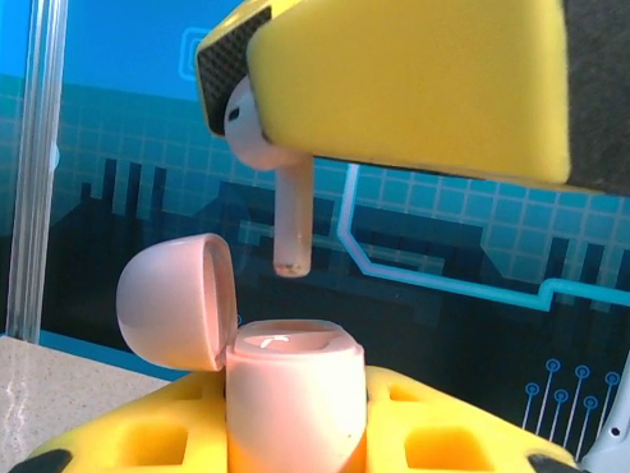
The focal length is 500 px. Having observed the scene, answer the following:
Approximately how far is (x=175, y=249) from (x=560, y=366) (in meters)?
0.719

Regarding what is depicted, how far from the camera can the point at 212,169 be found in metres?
0.734

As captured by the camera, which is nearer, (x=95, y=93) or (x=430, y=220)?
(x=430, y=220)

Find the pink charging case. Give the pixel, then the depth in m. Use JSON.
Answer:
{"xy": [293, 422], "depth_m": 0.063}

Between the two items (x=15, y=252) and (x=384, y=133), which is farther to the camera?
(x=15, y=252)

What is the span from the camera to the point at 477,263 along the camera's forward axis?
0.683 m

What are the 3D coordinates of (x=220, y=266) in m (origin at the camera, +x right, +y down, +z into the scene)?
(-0.016, 0.005, 0.082)

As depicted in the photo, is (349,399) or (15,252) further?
(15,252)

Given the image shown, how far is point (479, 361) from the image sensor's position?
2.293 ft

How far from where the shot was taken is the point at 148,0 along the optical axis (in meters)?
0.710

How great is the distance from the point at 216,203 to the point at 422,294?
0.325 metres

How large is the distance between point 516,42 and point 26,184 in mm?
856

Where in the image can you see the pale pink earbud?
(271, 166)

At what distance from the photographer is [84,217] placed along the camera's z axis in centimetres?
78.3

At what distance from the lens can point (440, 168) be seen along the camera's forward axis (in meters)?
0.063

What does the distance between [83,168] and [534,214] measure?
67.0 cm

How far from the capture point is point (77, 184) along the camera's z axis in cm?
77.7

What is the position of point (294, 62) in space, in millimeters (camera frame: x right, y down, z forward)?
(-3, -21, 60)

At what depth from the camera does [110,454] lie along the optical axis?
62 mm
